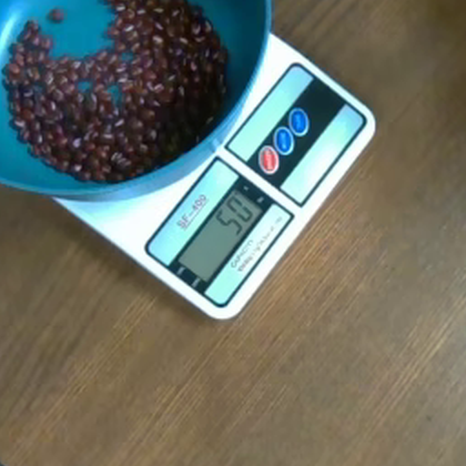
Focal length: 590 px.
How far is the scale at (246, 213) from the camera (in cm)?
34.3
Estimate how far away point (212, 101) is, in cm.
31.7
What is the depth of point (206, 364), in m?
0.336
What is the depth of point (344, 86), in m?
0.366
